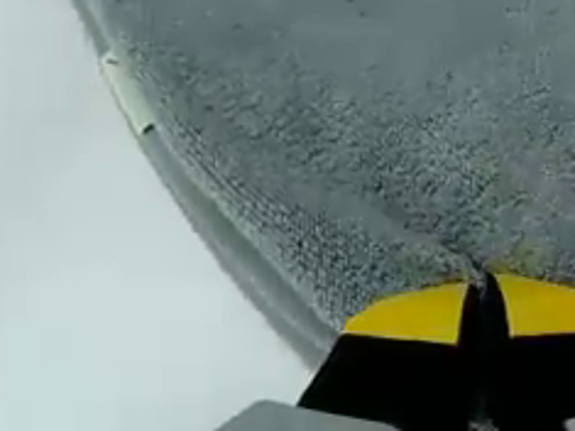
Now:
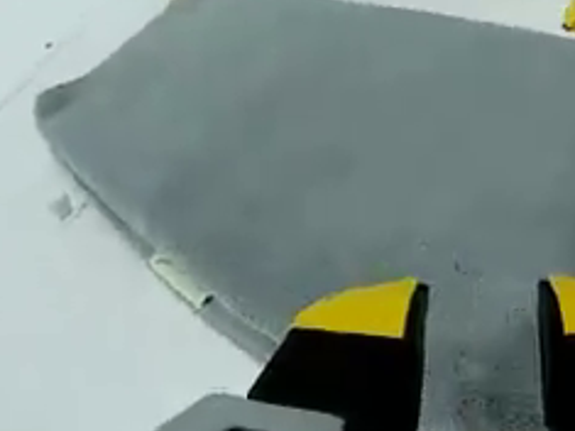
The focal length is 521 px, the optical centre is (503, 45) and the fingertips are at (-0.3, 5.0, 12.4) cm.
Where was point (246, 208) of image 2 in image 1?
[238, 32]
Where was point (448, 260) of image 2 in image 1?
[475, 167]
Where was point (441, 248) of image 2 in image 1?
[468, 150]
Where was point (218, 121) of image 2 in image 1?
out of view
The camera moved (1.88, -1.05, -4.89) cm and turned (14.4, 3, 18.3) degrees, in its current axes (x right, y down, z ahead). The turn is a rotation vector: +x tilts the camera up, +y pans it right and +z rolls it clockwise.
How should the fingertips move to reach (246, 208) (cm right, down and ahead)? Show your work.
Match in image 1: (238, 32)
Lens distortion: too large to triangulate
Depth by eye ~ 19.7 cm
Right of the camera ~ -11.1 cm
Down from the camera ~ 7.0 cm
From the fingertips = (right, down, depth) - fingertips = (-11.1, 7.0, 19.7) - (-0.3, 5.0, 12.4) = (-10.8, 2.0, 7.3) cm
Between the fingers? no
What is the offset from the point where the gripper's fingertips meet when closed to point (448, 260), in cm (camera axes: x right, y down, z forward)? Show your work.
Match in image 1: (475, 167)
Lens distortion: too large to triangulate
Depth by eye ~ 17.1 cm
Right of the camera ~ -1.9 cm
Down from the camera ~ 7.6 cm
From the fingertips = (right, down, depth) - fingertips = (-1.9, 7.6, 17.1) - (-0.3, 5.0, 12.4) = (-1.6, 2.6, 4.7) cm
Between the fingers? no
